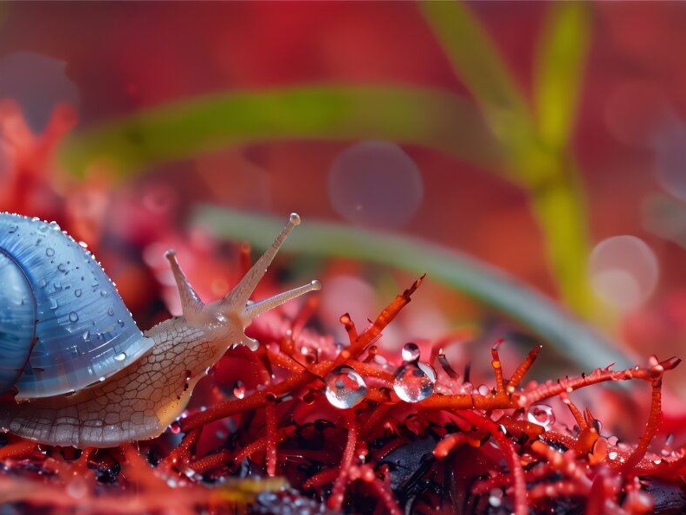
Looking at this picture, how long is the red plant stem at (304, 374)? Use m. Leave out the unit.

0.020

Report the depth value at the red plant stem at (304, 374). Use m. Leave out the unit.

0.070

